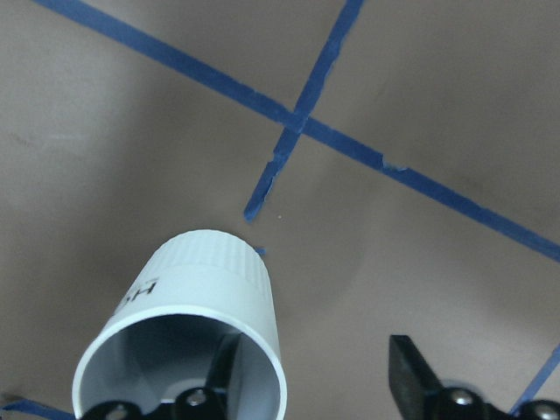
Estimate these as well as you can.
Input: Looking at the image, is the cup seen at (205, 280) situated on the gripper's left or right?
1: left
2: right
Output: 1
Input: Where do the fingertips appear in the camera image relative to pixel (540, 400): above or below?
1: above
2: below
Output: 1
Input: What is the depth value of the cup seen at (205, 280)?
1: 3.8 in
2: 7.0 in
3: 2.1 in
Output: 2
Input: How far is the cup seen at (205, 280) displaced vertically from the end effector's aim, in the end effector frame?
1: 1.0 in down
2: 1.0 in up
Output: 2
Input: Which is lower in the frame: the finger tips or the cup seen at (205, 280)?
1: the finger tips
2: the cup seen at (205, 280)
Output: 1
